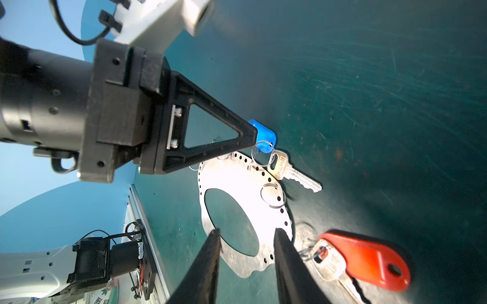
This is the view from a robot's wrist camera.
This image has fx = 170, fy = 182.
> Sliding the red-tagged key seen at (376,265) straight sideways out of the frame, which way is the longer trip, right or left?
left
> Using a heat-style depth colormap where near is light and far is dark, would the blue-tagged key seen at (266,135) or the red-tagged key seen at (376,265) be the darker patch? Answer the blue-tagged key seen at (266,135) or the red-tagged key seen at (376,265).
the blue-tagged key
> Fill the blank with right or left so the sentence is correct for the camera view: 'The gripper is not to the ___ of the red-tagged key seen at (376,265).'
right
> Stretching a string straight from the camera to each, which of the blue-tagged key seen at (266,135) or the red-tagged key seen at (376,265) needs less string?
the red-tagged key
